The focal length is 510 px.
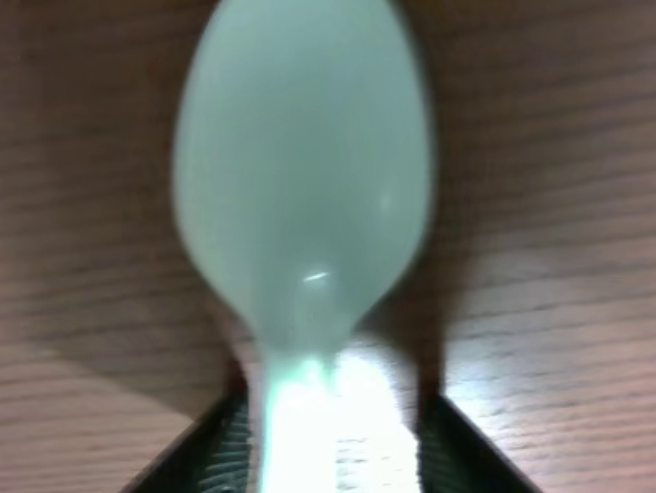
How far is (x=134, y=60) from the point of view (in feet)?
0.216

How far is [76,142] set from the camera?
0.071 meters

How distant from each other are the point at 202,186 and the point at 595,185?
0.057m

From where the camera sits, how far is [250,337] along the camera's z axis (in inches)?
3.35

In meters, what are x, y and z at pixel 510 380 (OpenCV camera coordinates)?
(0.032, 0.024, 0.091)

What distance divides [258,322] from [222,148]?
2.9 centimetres

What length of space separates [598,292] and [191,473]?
0.068m

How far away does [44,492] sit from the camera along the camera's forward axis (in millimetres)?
103

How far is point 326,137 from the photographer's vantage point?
6.8cm

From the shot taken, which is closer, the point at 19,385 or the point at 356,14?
the point at 356,14

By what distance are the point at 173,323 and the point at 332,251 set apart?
0.030 m

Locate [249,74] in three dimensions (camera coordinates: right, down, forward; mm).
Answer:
(-10, -22, 64)

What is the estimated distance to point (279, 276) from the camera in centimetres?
7.8

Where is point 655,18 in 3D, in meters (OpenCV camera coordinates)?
(0.042, -0.029, 0.065)

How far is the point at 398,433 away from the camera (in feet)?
0.315

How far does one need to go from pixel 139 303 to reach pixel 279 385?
27mm

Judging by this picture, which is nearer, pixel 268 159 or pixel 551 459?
pixel 268 159

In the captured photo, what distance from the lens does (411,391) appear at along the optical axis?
0.091m

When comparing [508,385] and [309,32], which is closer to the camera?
[309,32]

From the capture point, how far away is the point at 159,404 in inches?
3.65

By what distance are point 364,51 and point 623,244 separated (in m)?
0.050
